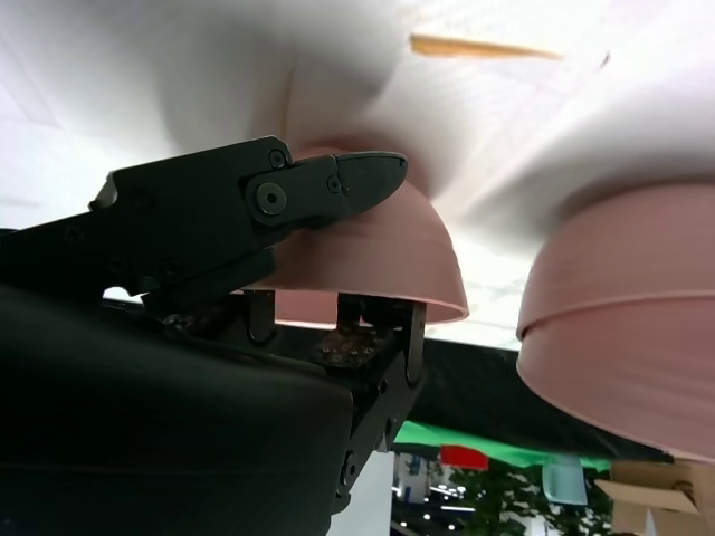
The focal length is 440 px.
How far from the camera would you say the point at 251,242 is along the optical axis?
8.8cm

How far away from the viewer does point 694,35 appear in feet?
0.404

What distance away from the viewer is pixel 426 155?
18.4 centimetres

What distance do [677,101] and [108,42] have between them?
0.613 feet

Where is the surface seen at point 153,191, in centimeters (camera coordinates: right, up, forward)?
(-3.6, 1.4, 7.6)

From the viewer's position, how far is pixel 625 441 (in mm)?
898

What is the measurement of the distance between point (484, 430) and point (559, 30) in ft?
2.761

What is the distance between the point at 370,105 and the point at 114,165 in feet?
0.418

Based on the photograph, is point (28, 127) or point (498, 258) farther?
point (498, 258)

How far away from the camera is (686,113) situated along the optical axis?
152 millimetres

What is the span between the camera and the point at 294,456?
74mm

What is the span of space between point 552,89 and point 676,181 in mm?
90

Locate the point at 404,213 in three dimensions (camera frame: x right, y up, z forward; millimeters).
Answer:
(14, 18, 138)

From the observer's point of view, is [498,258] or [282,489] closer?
[282,489]

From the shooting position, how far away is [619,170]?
0.185 m

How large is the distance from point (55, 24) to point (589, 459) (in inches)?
41.99

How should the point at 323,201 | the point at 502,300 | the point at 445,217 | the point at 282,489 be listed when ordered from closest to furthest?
the point at 282,489 < the point at 323,201 < the point at 445,217 < the point at 502,300

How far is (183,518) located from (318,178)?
0.069 meters

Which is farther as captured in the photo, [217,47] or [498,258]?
[498,258]

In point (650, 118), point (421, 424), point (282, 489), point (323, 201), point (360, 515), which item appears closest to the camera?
point (282, 489)

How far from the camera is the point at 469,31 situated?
126mm

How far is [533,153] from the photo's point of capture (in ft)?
0.586

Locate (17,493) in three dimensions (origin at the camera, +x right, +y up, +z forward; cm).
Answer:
(-4.0, -2.6, 5.0)
